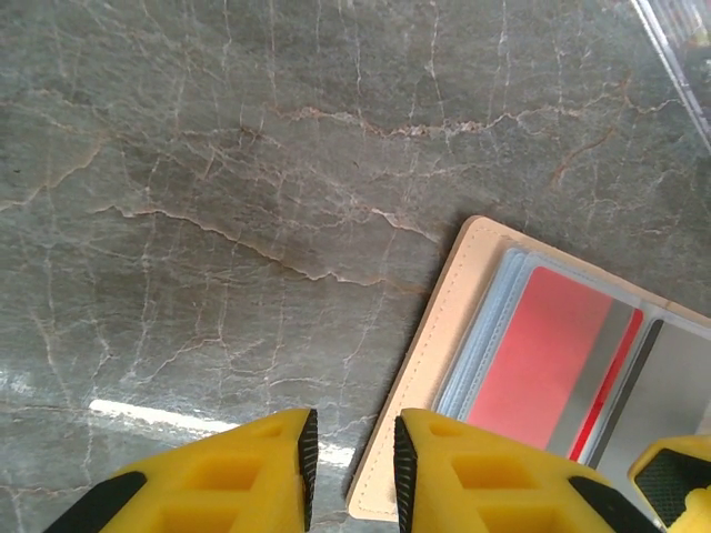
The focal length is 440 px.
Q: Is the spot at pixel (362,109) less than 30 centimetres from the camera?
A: Yes
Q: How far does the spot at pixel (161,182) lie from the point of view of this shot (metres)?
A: Roughly 0.105 metres from the viewpoint.
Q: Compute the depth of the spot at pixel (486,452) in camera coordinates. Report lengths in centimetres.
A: I'd estimate 7.1 centimetres.
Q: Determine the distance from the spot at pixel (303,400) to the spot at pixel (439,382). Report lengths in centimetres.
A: The distance is about 4.4 centimetres.
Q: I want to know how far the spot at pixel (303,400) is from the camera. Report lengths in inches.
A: About 5.1 inches from the camera.
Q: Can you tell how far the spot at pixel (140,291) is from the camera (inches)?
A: That's 4.3 inches.
